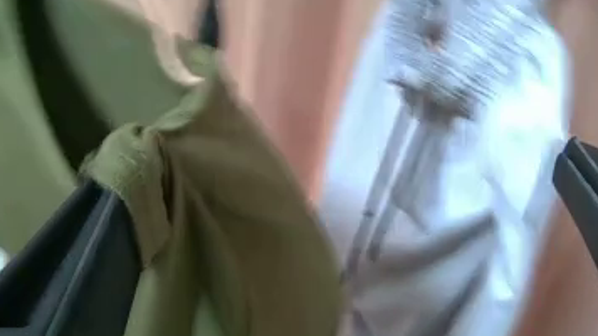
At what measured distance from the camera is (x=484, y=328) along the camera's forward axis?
300 millimetres

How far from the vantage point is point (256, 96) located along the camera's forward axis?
0.850m

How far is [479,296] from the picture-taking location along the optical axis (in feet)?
1.020

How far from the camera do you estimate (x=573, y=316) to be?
0.701m

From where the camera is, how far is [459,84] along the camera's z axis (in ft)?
1.056

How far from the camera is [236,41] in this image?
83.6 centimetres

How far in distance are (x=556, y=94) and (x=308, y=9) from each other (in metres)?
0.574

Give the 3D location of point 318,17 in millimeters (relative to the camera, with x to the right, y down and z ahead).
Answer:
(30, -223, 817)

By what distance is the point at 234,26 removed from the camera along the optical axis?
0.823 metres

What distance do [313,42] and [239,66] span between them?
120 millimetres

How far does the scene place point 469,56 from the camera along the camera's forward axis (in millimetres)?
312

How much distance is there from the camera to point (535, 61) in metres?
0.285

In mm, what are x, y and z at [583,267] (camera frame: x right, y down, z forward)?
(360, 127, 664)

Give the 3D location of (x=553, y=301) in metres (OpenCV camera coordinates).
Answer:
(0.343, 0.180, 0.709)
